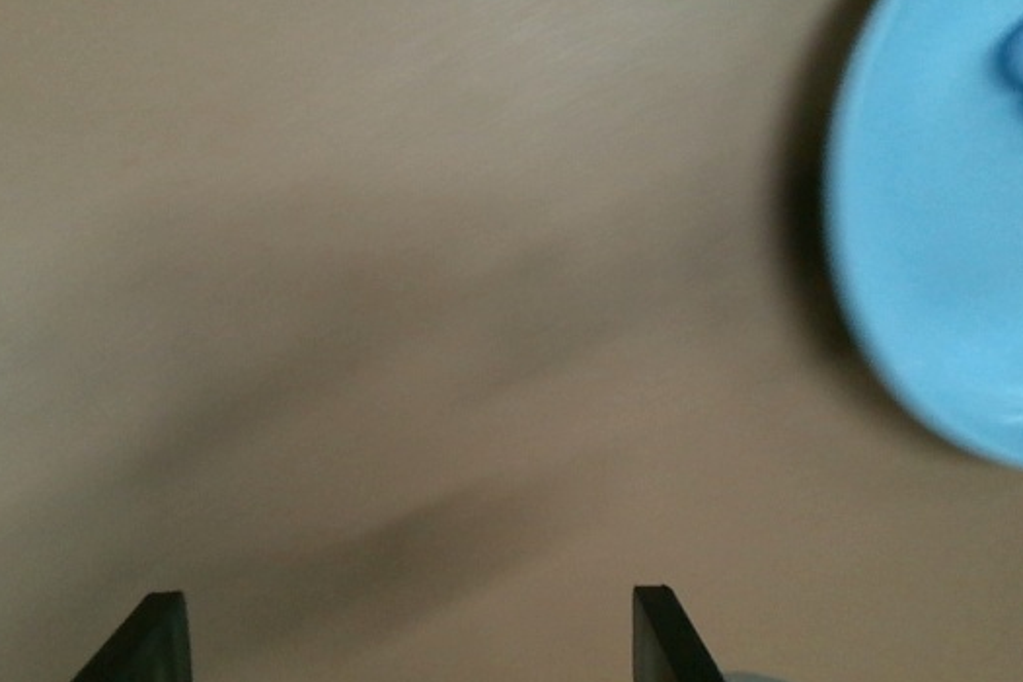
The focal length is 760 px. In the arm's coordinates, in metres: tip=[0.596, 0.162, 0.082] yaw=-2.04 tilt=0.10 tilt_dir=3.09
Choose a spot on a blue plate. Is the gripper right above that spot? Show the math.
Blue plate: pixel (977, 207)
Where the gripper would land: (415, 451)
Gap right in the picture ≈ 0.179 m
Gap up in the picture ≈ 0.077 m
Picture right, in the arm's axes = (cos(yaw), sin(yaw)) = (cos(-2.04), sin(-2.04)) = (-0.452, -0.892)
Picture up, in the arm's axes = (-sin(yaw), cos(yaw)) = (0.892, -0.452)
Move = gap right × picture right + gap up × picture up = 0.179 × (-0.452, -0.892) + 0.077 × (0.892, -0.452) = (-0.012, -0.194) m
New position = tip + move = (0.596, 0.162) + (-0.012, -0.194) = (0.584, -0.032) m
Length of the move = √((-0.012)² + (-0.194)²) = 0.194 m
Lined up (within 0.02 m)? 0.194 ≥ 0.02, so no
